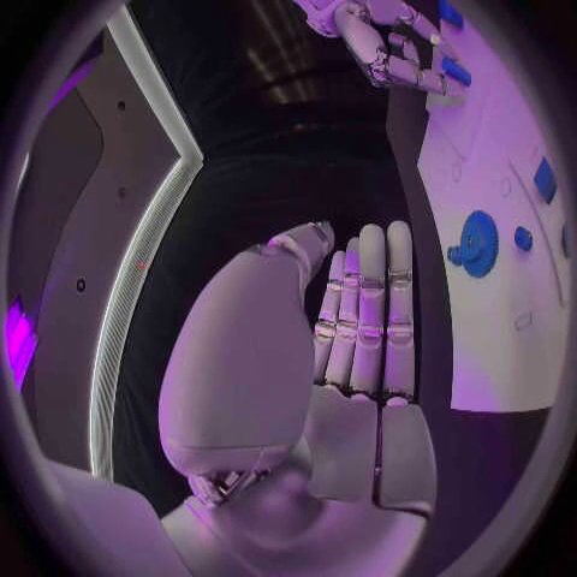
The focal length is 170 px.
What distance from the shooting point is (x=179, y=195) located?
1291 millimetres

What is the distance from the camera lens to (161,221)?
118.0 cm

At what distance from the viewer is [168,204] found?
4.023 ft

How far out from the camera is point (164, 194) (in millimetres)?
1207

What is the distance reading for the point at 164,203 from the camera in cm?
120.2

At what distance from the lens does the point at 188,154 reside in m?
1.36

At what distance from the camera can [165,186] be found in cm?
121.5

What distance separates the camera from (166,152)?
1.23 meters

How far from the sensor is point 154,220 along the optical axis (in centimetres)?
114.3
